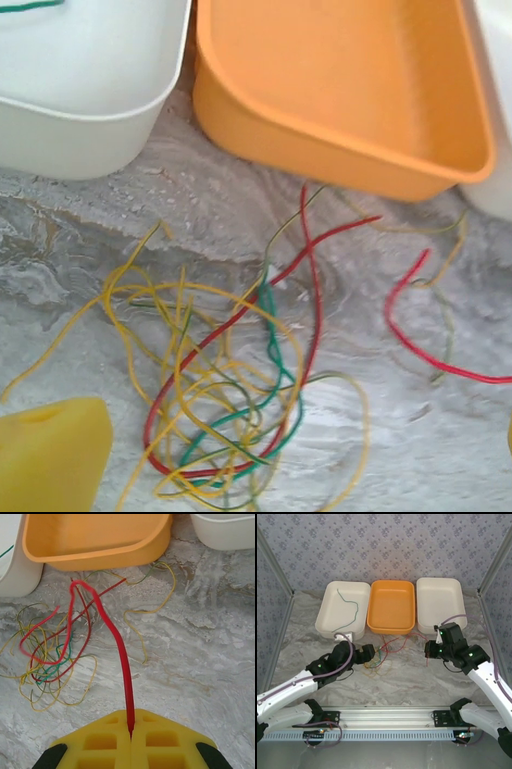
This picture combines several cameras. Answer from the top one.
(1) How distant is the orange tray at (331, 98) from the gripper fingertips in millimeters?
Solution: I estimate 335 millimetres.
